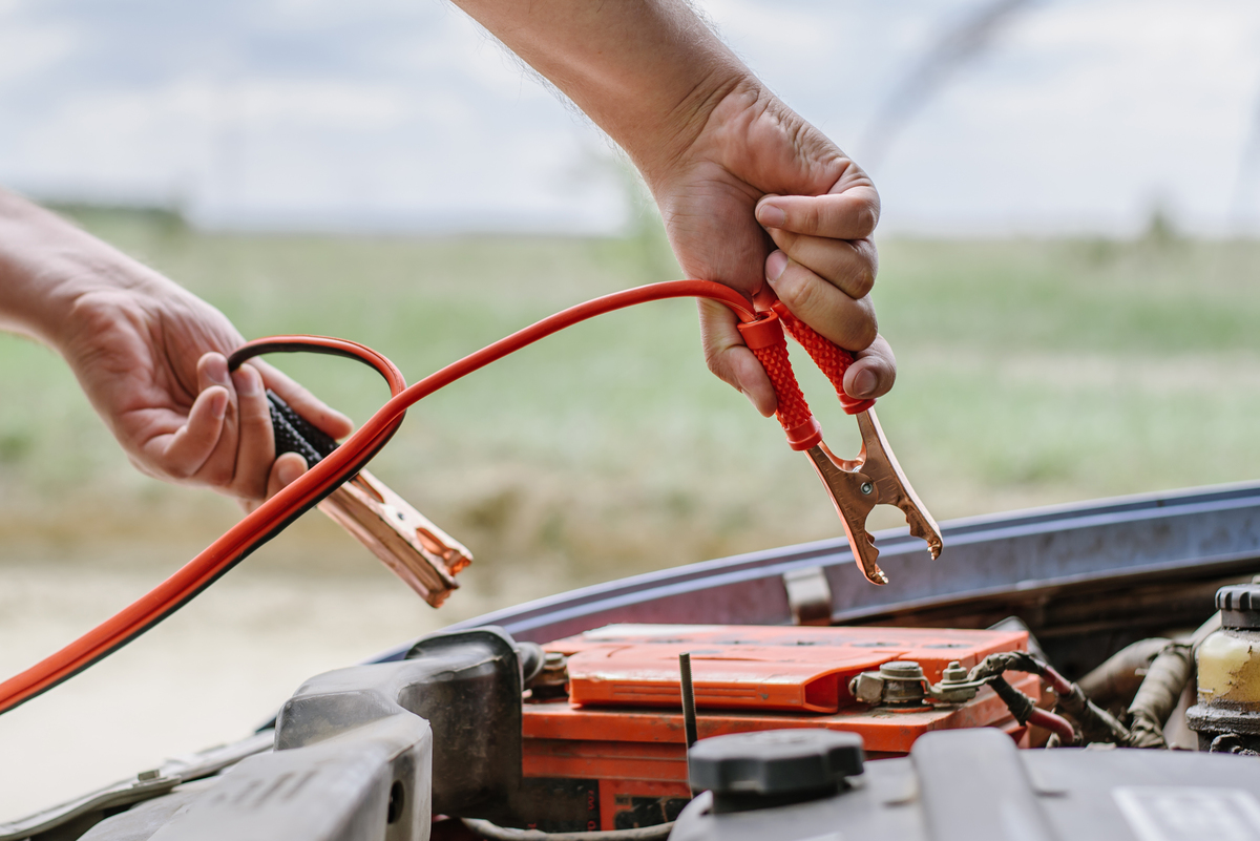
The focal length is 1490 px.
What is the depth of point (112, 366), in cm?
85.8
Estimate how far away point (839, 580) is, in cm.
94.6
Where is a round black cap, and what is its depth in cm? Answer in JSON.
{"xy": [775, 762], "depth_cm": 50.2}
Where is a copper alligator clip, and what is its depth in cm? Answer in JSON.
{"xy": [807, 436], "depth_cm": 70.6}
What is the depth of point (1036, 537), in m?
0.951
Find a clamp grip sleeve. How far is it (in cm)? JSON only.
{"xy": [782, 381], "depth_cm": 70.7}
